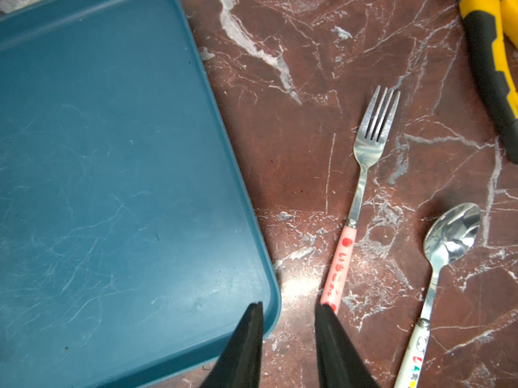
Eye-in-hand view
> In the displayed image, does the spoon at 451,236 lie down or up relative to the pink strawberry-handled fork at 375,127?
Down
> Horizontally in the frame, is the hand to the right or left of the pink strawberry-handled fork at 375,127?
Left
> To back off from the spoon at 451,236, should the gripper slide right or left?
Left
